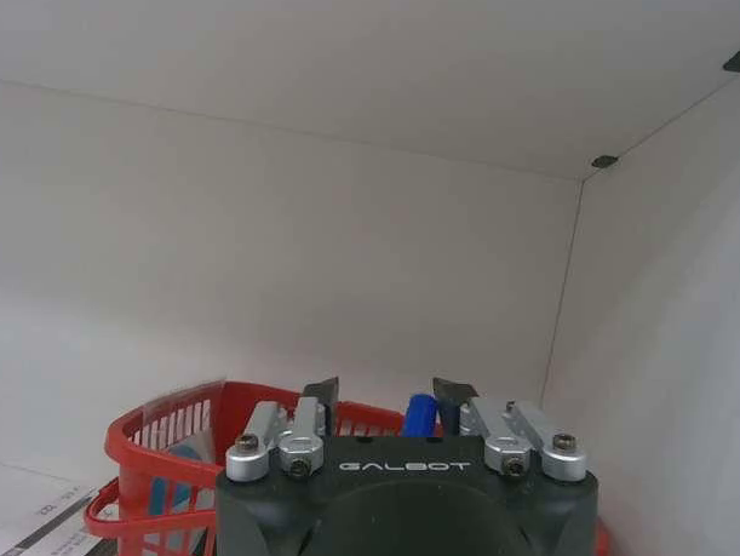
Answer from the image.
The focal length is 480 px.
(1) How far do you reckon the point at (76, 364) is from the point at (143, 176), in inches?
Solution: 7.1 in
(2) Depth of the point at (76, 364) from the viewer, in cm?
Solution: 41.9 cm
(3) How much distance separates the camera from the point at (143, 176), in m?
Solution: 0.419 m
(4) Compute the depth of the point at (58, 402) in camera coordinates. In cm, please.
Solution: 41.9 cm
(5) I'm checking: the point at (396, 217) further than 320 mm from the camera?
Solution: yes
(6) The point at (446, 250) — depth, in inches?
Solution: 15.7 in
